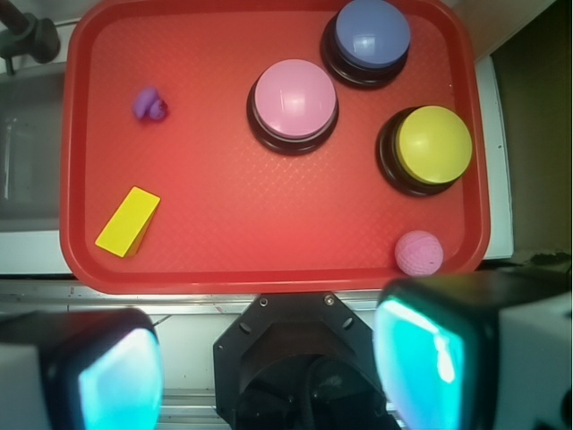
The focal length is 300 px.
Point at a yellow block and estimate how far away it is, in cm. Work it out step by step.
Location: (120, 237)
Edges: (112, 253), (142, 190)
Apparent span = √((142 - 112)² + (253 - 190)²) = 70 px
Real span ≈ 6.7 cm
Depth = focal length × real span / apparent span = 300 × 6.7 / 70 = 28.7 cm
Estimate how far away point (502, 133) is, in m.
0.316
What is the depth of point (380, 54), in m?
0.276
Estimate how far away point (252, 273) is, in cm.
29.3
